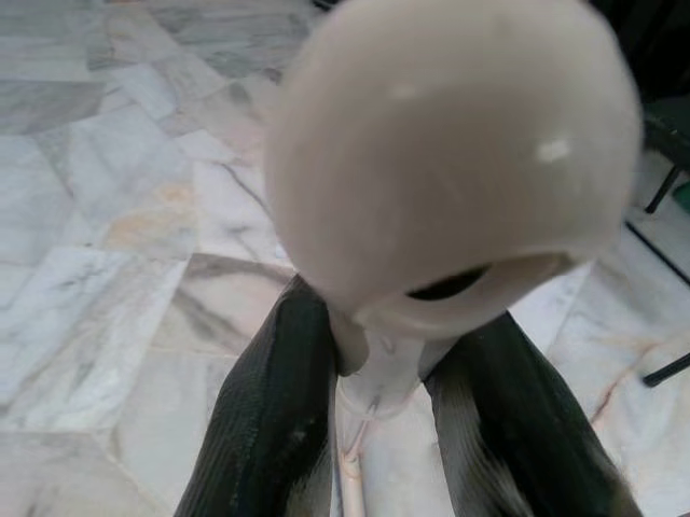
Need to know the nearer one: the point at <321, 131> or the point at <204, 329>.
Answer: point at <321, 131>
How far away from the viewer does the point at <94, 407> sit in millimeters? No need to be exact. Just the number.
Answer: 787
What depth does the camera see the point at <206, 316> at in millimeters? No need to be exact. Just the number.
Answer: 921
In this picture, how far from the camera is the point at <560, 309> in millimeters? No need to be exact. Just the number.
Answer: 1013
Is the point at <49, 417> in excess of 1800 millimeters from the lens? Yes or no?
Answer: no
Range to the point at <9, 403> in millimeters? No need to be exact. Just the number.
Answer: 783
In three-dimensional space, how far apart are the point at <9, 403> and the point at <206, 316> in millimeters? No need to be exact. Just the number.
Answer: 368
